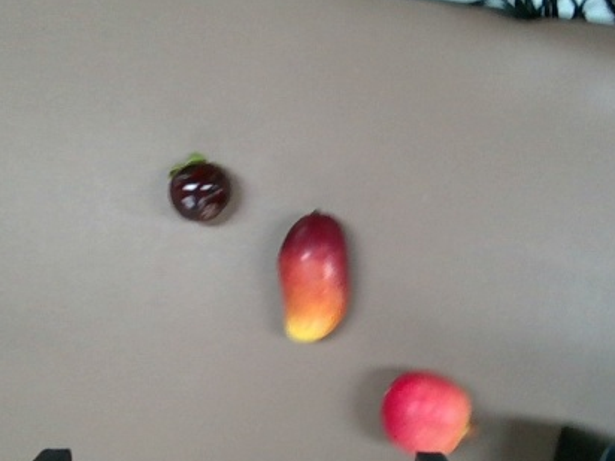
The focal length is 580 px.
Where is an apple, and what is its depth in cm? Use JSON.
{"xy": [426, 409], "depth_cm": 50.4}
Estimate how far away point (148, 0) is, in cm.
60.5
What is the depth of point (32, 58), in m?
0.615
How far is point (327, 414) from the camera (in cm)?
57.9
